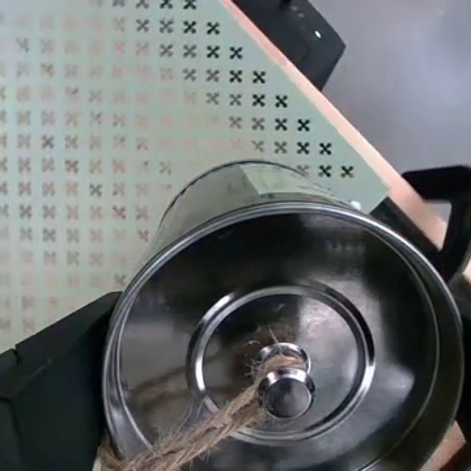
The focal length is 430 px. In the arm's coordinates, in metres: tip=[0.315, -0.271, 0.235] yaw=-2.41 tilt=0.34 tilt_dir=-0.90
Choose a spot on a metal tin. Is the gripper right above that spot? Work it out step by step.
Metal tin: pixel (288, 353)
Where the gripper would land: (289, 310)
Gap right in the picture ≈ -0.003 m
Gap up in the picture ≈ -0.004 m
Picture right, in the arm's axes = (cos(yaw), sin(yaw)) = (cos(-2.41), sin(-2.41)) = (-0.744, -0.668)
Picture up, in the arm's axes = (-sin(yaw), cos(yaw)) = (0.668, -0.744)
Move = gap right · picture right + gap up · picture up = -0.003 · (-0.744, -0.668) + (-0.004) · (0.668, -0.744) = (0.000, 0.005) m
Goal = tip + move = (0.315, -0.271) + (0.000, 0.005) = (0.315, -0.266) m
Length of the move = √(0.000² + 0.005²) = 0.005 m
Lined up (within 0.02 m)? 0.005 < 0.02, so yes
